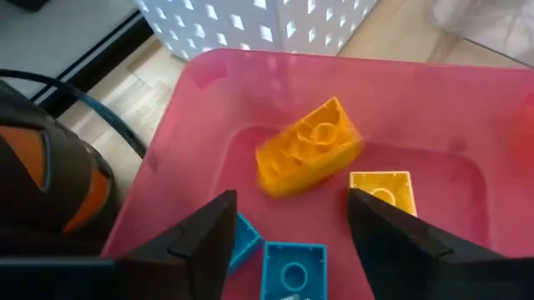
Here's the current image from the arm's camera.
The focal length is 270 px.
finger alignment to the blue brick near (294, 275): Right: 0 cm / down: 5 cm.
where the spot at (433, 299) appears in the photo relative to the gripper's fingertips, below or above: Below.
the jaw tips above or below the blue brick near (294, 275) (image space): Above.
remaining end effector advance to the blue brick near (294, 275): 1 cm.
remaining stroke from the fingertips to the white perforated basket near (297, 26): 7 cm.
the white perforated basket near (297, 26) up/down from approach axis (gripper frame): Up: 7 cm.
